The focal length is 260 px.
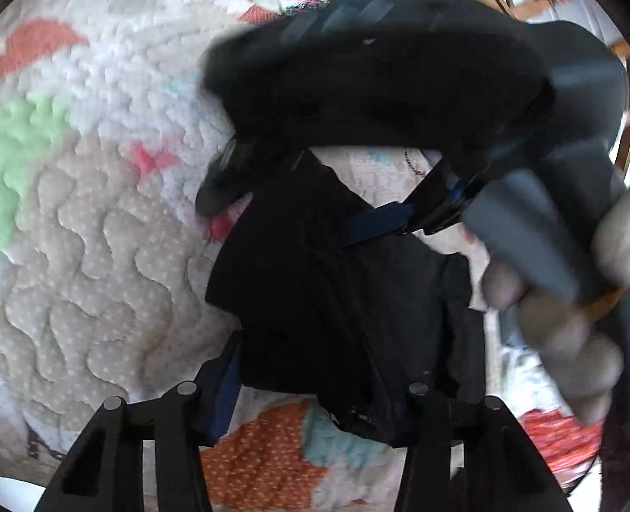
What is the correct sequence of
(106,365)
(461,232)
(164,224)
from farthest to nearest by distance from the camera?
(461,232)
(164,224)
(106,365)

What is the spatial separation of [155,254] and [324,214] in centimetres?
10.1

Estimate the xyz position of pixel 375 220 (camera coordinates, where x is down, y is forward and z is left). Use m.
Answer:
(-0.021, 0.157, -0.037)

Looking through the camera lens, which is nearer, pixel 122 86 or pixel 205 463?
pixel 205 463

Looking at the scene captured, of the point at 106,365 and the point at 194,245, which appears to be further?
the point at 194,245

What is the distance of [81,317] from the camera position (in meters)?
0.07

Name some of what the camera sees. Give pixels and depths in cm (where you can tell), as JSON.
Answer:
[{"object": "black pants", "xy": [330, 305]}, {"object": "quilted bedspread", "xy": [90, 245], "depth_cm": 7.9}]

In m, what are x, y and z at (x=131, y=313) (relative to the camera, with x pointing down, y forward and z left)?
(0.022, 0.085, 0.073)

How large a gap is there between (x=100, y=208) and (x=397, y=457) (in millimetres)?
257

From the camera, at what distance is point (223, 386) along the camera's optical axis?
7.8 cm

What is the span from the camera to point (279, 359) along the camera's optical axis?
0.12m

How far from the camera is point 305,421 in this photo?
122 millimetres

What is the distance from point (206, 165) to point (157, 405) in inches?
4.94

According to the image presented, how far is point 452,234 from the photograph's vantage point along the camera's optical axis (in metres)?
0.41

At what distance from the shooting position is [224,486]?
85mm

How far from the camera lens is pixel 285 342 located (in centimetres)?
11.9

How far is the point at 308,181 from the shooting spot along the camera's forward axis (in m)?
0.17

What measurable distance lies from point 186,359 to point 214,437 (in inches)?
1.79
